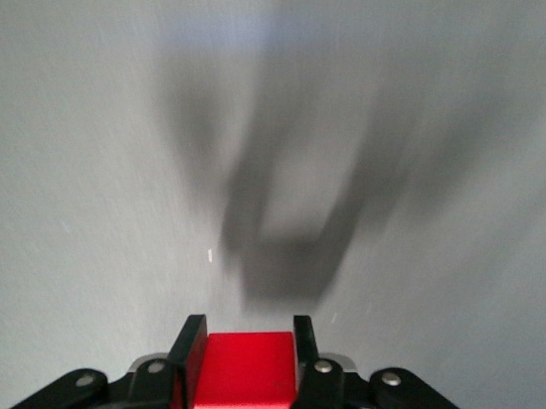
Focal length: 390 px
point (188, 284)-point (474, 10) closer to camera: point (474, 10)
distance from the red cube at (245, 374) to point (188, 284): 2.3 in
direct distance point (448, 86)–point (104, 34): 4.8 in
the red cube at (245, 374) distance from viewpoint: 5.2 in
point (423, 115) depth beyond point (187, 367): 0.8 in
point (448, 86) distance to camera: 5.5 in
